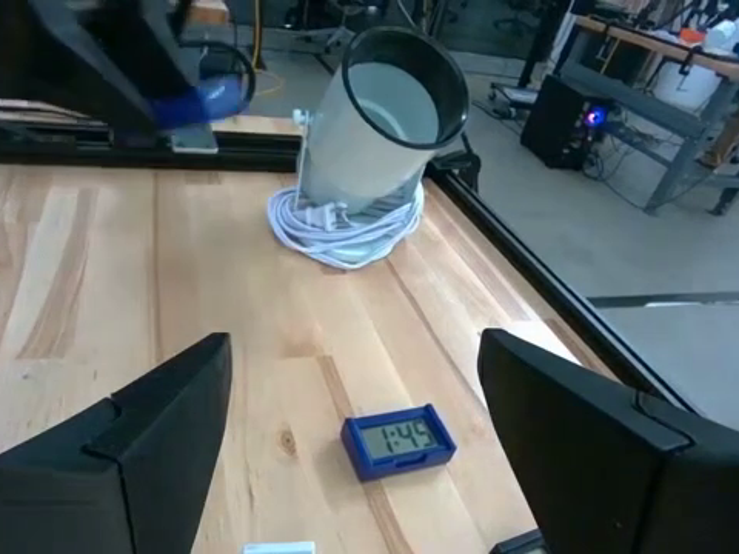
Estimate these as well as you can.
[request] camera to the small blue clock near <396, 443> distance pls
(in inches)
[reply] 11.9 in
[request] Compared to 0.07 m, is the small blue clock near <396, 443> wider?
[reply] nope
